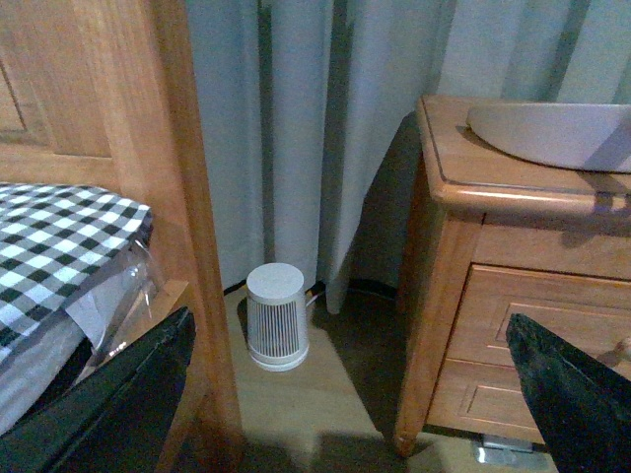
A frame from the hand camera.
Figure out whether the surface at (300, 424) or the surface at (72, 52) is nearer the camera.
The surface at (72, 52)

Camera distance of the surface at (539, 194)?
Roughly 34.8 centimeters

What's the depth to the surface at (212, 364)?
Roughly 43.9 centimeters

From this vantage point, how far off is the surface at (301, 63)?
Roughly 65.4 centimeters

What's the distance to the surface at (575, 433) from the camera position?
Roughly 7.9 centimeters

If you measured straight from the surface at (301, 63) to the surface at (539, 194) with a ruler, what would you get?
Roughly 45.7 centimeters

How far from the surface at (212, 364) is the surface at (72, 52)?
Roughly 32.1 centimeters

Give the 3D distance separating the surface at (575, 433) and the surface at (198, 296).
Roughly 34.7 centimeters

